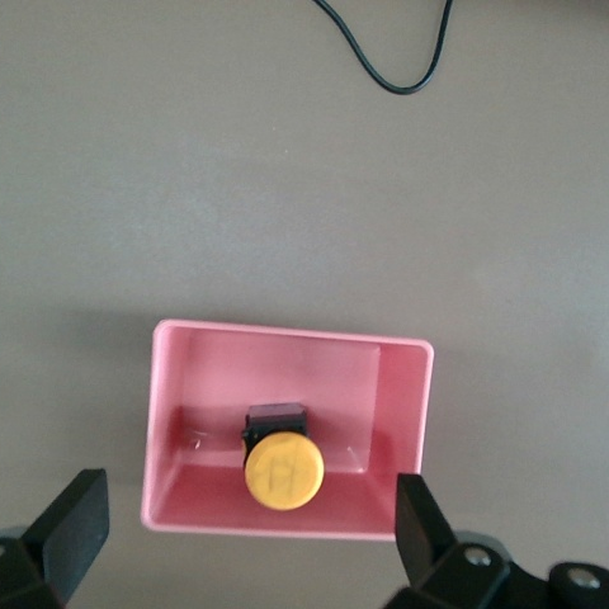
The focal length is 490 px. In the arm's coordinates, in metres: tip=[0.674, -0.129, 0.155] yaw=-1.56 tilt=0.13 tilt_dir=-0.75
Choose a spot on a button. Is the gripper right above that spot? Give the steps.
Button: pixel (283, 473)
Going straight down, the gripper lands at: (249, 392)
Offset right in the image ~ 0.015 m
Offset up in the image ~ -0.025 m
Image right, in the arm's axes = (cos(yaw), sin(yaw)) = (cos(-1.56), sin(-1.56)) = (0.011, -1.000)
Image up, in the arm's axes = (-sin(yaw), cos(yaw)) = (1.000, 0.011)
Move = offset right * image right + offset up * image up = 0.015 * (0.011, -1.000) + (-0.025) * (1.000, 0.011) = (-0.025, -0.015) m
Goal = tip + move = (0.674, -0.129) + (-0.025, -0.015) = (0.649, -0.144) m
Distance to move = sqrt((-0.025)**2 + (-0.015)**2) = 0.029 m
Lined up (within 0.02 m)? 0.029 >= 0.02, so no
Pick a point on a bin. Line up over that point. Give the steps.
Bin: pixel (401, 405)
Going straight down, the gripper lands at: (249, 392)
Offset right in the image ~ 0.087 m
Offset up in the image ~ -0.003 m
Image right, in the arm's axes = (cos(yaw), sin(yaw)) = (cos(-1.56), sin(-1.56)) = (0.011, -1.000)
Image up, in the arm's axes = (-sin(yaw), cos(yaw)) = (1.000, 0.011)
Move = offset right * image right + offset up * image up = 0.087 * (0.011, -1.000) + (-0.003) * (1.000, 0.011) = (-0.002, -0.087) m
Goal = tip + move = (0.674, -0.129) + (-0.002, -0.087) = (0.672, -0.216) m
Distance to move = sqrt((-0.002)**2 + (-0.087)**2) = 0.087 m
Lined up already (within 0.02 m)? 0.087 >= 0.02, so no
